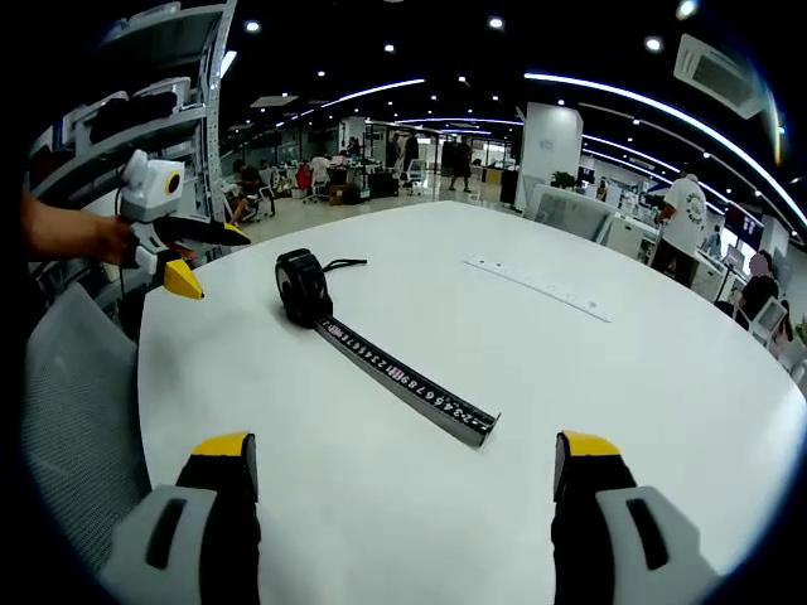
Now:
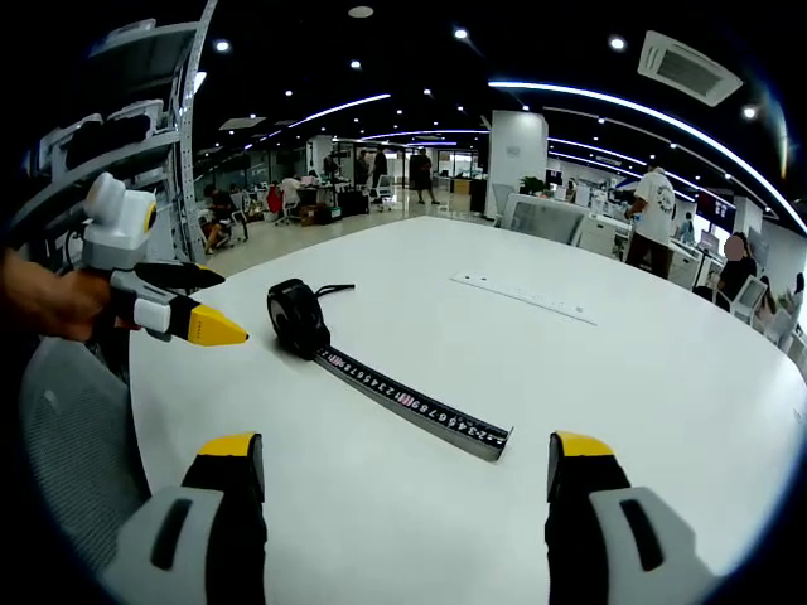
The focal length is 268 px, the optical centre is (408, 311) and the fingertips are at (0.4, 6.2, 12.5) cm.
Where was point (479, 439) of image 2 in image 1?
[464, 422]
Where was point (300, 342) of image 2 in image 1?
[302, 310]
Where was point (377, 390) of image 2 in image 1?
[370, 362]
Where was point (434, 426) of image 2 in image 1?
[420, 404]
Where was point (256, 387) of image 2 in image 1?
[257, 354]
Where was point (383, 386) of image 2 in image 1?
[376, 358]
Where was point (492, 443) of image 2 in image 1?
[476, 427]
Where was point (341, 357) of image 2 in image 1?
[340, 327]
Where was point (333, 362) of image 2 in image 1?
[332, 332]
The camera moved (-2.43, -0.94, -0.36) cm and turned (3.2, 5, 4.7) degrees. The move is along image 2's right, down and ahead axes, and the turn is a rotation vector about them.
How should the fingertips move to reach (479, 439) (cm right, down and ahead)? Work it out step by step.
Match in image 1: (464, 422)
Lens distortion: too large to triangulate
Depth ≈ 20.0 cm
Right of the camera ≈ 6.0 cm
Down from the camera ≈ 10.7 cm
Offset = (right, down, depth) - fingertips = (6.0, 10.7, 20.0) - (0.4, 6.2, 12.5) = (5.6, 4.5, 7.5) cm
If I closed now, would that point be between the fingertips? no
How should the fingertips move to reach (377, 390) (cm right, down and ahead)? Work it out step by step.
Match in image 1: (370, 362)
Lens distortion: small
Without the rotation = (370, 362) rotated by (-3.2, -5, -4.7) degrees = (350, 383)
Disparity in x = 350 - 377 = -27 px
Pixels from centre = 350 - 408 = -58 px
Depth = (focal length × move right - pixels from centre × move ahead) / disparity = (268 × (-2.43) - (-58) × (-0.36)) / (-27) = (-651.24 - 20.88) / (-27) = -672.12 / (-27) = 24.9 cm
Right of the camera ≈ -3.0 cm
Down from the camera ≈ 7.6 cm
Offset = (right, down, depth) - fingertips = (-3.0, 7.6, 24.9) - (0.4, 6.2, 12.5) = (-3.4, 1.4, 12.4) cm
If I closed now, would that point be between the fingertips? no
